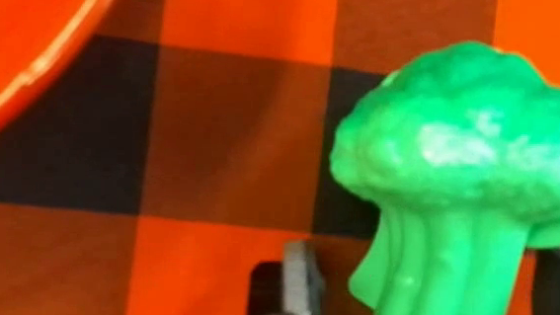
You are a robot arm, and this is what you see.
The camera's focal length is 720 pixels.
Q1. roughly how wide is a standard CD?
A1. A standard CD is about 12 cm across.

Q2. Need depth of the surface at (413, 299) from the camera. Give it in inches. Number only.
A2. 5.2

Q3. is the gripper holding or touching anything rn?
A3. It doesn't look like it's holding anything, though the bottom of the view is cut off.

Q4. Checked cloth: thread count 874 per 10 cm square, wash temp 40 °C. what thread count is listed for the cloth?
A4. The cloth's thread count is listed as 874 per 10 cm square.

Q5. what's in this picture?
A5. A shiny green toy broccoli lies on an orange and black checkered cloth, with the edge of a red-orange round object in the top left corner and part of a gripper at the bottom.

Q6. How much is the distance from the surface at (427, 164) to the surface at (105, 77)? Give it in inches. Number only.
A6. 3.4

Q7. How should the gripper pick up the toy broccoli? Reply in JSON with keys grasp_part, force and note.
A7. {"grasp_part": "stem", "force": "gentle", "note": "close the jaws across the stem and check for slip before lifting"}

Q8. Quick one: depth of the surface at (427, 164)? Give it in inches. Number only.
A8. 4.8

